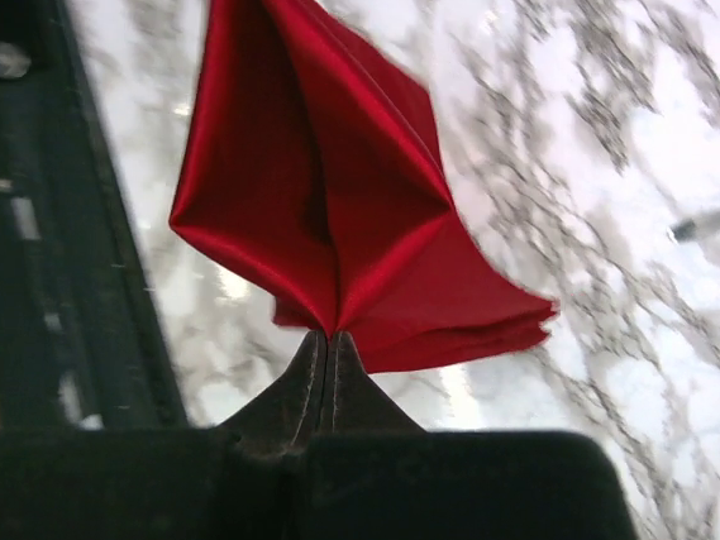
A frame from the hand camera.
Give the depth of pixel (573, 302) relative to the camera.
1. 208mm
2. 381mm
2
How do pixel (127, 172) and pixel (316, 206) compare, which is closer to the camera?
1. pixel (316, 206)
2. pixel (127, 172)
1
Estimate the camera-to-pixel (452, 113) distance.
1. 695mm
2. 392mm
2
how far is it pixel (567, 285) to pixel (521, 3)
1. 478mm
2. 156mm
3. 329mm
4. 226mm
4
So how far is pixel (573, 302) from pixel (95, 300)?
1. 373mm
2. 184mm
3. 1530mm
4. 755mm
1
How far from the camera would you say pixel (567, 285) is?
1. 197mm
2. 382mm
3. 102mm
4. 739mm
2
